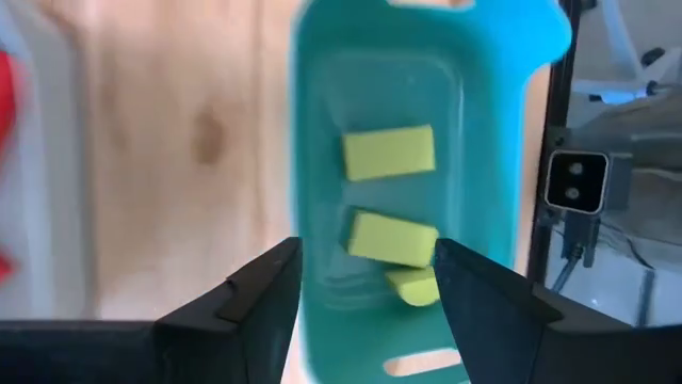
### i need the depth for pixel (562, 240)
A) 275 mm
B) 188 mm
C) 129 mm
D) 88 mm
A

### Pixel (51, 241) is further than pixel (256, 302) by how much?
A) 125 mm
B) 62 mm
A

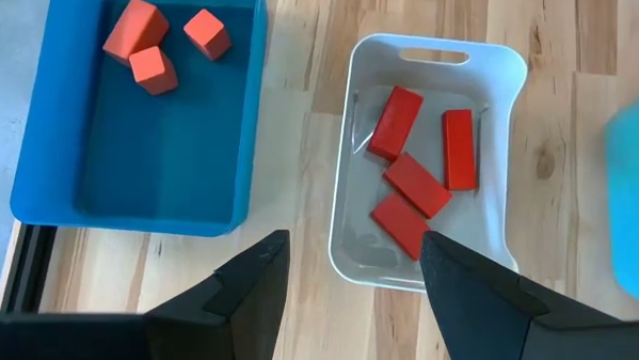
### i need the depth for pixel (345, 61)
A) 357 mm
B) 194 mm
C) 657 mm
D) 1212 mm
A

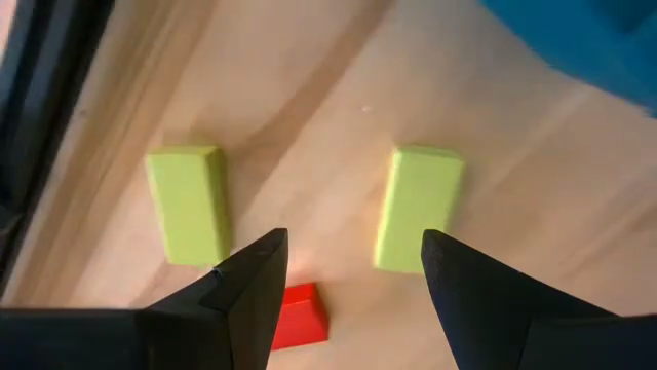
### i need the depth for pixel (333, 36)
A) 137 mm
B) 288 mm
A

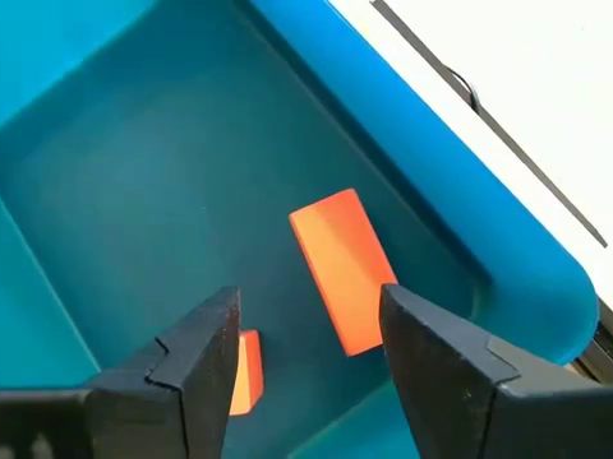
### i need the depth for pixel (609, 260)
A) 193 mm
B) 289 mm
A

